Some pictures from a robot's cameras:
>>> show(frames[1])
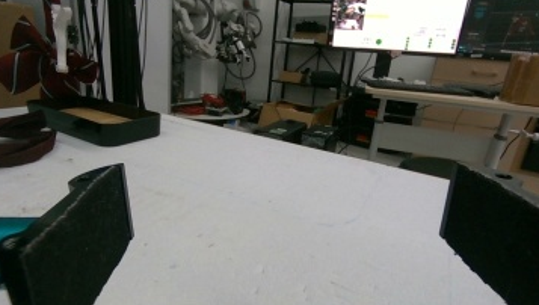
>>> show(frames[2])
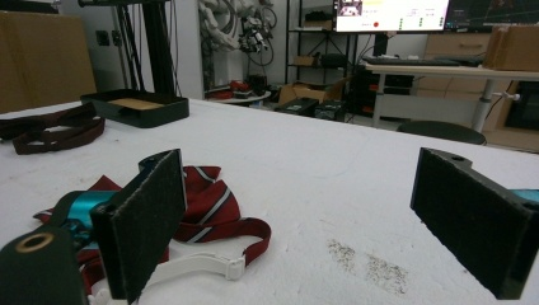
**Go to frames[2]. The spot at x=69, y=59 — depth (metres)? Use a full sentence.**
The z-distance from the camera to the spot at x=69, y=59 is 1.56 meters.

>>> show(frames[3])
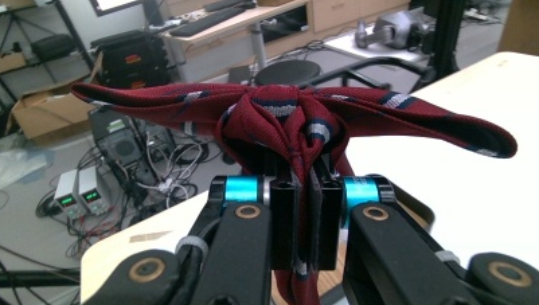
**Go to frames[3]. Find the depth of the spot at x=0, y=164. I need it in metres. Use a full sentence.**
The distance from the camera to the spot at x=0, y=164 comes out to 1.97 meters.

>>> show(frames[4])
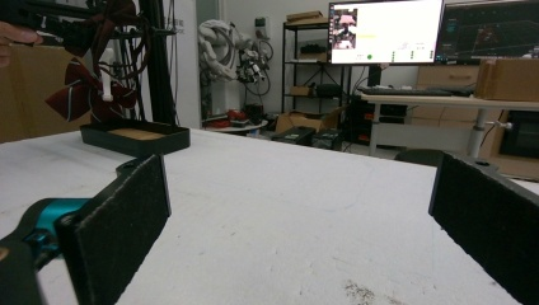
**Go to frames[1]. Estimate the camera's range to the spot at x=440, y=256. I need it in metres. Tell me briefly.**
The depth of the spot at x=440, y=256 is 0.24 meters.

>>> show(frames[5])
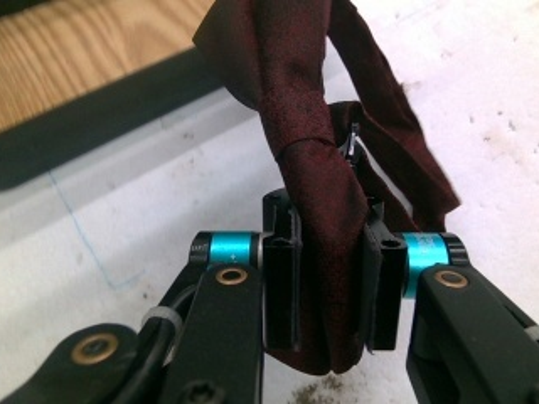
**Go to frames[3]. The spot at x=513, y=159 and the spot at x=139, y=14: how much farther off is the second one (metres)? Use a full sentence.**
How much farther the spot at x=139, y=14 is than the spot at x=513, y=159 from the camera: 2.15 meters.

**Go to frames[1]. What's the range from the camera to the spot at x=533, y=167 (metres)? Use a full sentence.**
The spot at x=533, y=167 appears at a camera distance of 2.01 meters.

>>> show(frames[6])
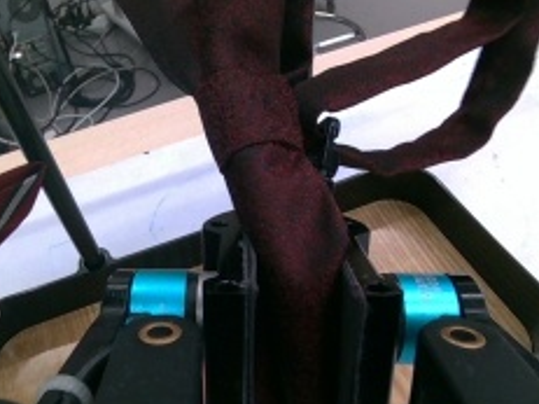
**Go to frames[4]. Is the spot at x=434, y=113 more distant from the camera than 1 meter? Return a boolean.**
true

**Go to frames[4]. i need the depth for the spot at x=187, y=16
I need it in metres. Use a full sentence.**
The spot at x=187, y=16 lies at roughly 2.27 meters from the camera.

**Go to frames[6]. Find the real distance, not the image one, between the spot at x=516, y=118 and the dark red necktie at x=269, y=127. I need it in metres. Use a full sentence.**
The 3D distance between the spot at x=516, y=118 and the dark red necktie at x=269, y=127 comes to 0.26 meters.

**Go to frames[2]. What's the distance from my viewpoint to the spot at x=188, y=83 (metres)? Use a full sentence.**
The camera is separated from the spot at x=188, y=83 by 2.42 meters.

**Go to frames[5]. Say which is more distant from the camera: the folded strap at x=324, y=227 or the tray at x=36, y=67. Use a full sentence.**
Comparing how far the folded strap at x=324, y=227 and the tray at x=36, y=67 are from the camera, the farther is the tray.

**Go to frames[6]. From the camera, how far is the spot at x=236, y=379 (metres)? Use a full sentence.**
The distance from the camera to the spot at x=236, y=379 is 0.08 meters.

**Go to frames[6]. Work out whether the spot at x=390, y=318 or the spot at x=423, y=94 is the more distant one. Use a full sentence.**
Between the spot at x=390, y=318 and the spot at x=423, y=94, the greater distance from the camera belongs to the spot at x=423, y=94.

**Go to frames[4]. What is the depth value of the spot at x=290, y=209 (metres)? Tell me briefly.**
The depth at the spot at x=290, y=209 is 0.27 meters.

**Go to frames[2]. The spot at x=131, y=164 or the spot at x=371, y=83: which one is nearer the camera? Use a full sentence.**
Between the spot at x=131, y=164 and the spot at x=371, y=83, the one closer to the camera is the spot at x=131, y=164.

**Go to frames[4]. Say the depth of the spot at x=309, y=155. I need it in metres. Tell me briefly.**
The spot at x=309, y=155 is at a depth of 0.44 meters.

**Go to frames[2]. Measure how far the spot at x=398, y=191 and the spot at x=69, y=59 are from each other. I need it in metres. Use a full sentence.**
From the spot at x=398, y=191 to the spot at x=69, y=59 it is 1.89 meters.

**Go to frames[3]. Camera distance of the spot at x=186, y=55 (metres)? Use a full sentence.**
Along the camera's viewing axis, the spot at x=186, y=55 is 1.69 meters out.

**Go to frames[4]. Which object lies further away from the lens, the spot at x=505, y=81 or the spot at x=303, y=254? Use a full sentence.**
Looking at the spot at x=505, y=81 and the spot at x=303, y=254, the one further back is the spot at x=505, y=81.

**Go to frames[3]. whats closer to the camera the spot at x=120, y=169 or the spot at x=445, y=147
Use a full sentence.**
From the camera's viewpoint, the closer of the spot at x=120, y=169 and the spot at x=445, y=147 is the spot at x=445, y=147.

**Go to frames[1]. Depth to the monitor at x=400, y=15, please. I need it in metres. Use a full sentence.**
The camera sees the monitor at x=400, y=15 at a depth of 1.60 meters.

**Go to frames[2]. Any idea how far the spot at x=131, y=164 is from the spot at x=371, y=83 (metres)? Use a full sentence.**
The distance from the spot at x=131, y=164 to the spot at x=371, y=83 is 2.67 meters.

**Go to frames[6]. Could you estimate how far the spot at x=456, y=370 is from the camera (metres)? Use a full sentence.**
The range from the camera to the spot at x=456, y=370 is 0.06 meters.

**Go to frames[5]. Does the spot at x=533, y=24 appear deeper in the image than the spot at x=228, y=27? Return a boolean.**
true

